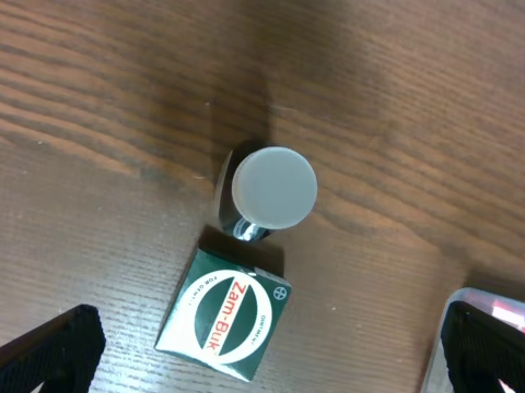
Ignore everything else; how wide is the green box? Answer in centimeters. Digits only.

6.1

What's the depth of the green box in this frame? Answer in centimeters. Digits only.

20.9

